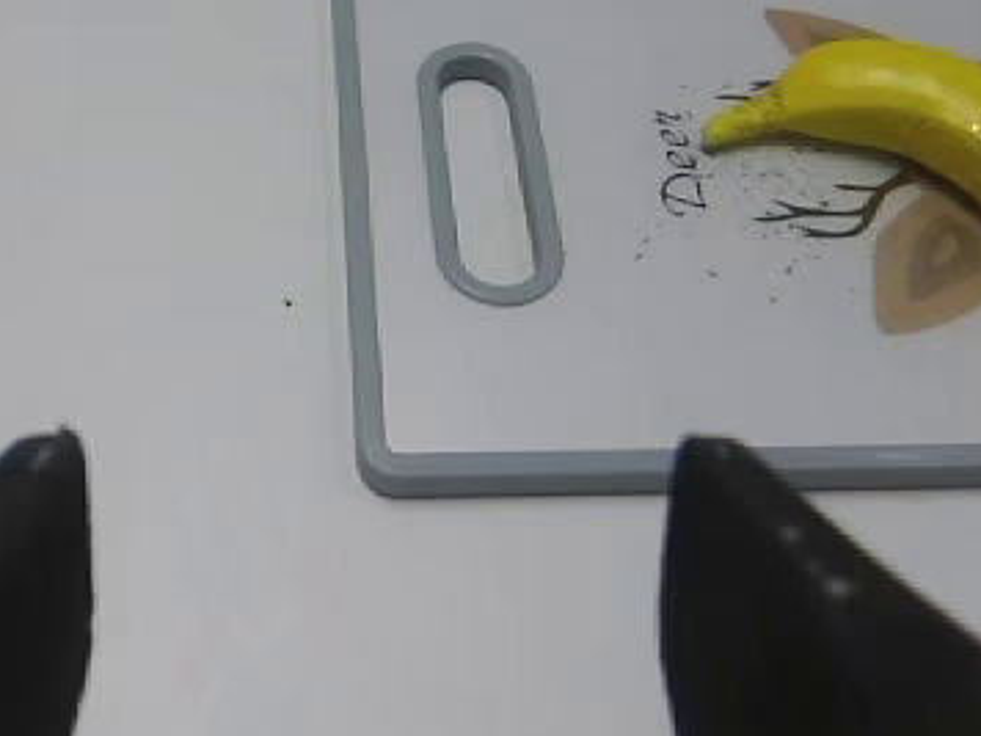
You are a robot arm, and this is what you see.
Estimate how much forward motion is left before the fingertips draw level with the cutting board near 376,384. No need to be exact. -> 24cm.
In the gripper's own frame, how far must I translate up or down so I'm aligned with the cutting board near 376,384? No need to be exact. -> Down by 12cm.
